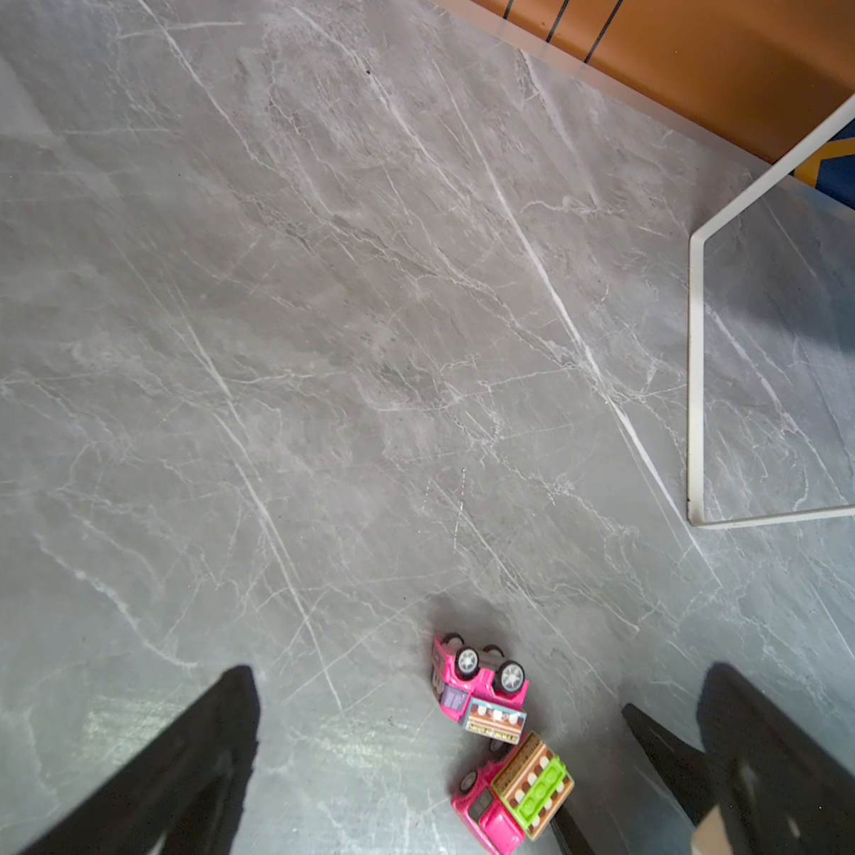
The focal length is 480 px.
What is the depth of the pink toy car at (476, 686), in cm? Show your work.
True span ~ 4.4 cm
Endpoints: (433, 673), (523, 701)
Span in pixels = sqrt((523 - 433)**2 + (701 - 673)**2) = 94 px
Distance from the camera = focal length * true span / span in pixels = 480 * 4.4 / 94 = 22.5 cm
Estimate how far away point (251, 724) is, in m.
0.090
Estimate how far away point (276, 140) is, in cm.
27.1
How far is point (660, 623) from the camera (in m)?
0.289
